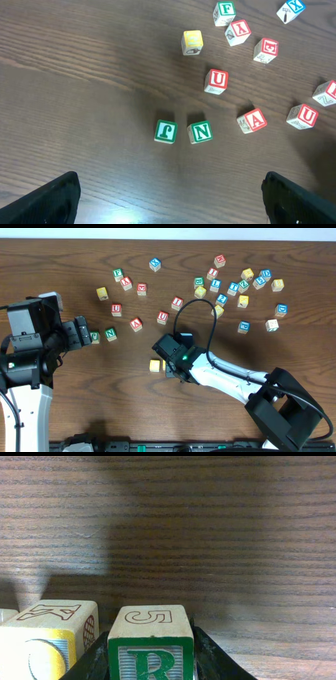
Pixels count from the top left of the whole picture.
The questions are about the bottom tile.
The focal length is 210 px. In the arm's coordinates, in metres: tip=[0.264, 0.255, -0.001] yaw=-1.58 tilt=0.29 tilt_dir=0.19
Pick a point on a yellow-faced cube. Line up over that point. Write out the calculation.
Yellow-faced cube: at (45, 644)
Spot straight below the gripper: (146, 649)
Error right in the picture ~ -0.034 m
Error up in the picture ~ 0.013 m
Picture right, in the arm's axes = (cos(yaw), sin(yaw)) = (cos(-1.58), sin(-1.58)) = (-0.009, -1.000)
Picture up, in the arm's axes = (-sin(yaw), cos(yaw)) = (1.000, -0.009)
Move = error right * picture right + error up * picture up = -0.034 * (-0.009, -1.000) + 0.013 * (1.000, -0.009) = (0.013, 0.034) m
Goal = tip + move = (0.264, 0.255) + (0.013, 0.034) = (0.277, 0.289) m
Distance to move = sqrt(0.013**2 + 0.034**2) = 0.036 m
Lined up already (within 0.02 m)? 0.036 >= 0.02, so no
